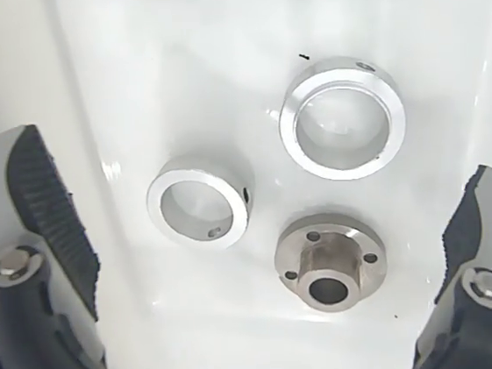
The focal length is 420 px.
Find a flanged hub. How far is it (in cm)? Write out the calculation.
Location: (324, 258)
Edges: (304, 218), (357, 303)
Span in the image = √((357 − 304)² + (303 − 218)²) = 100 px
Physical span ≈ 4.7 cm
Distance from the camera = focal length × physical span / span in the image = 420 × 4.7 / 100 = 19.7 cm
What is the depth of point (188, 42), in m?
0.174
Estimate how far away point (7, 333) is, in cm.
6.9
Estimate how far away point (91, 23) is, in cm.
17.8
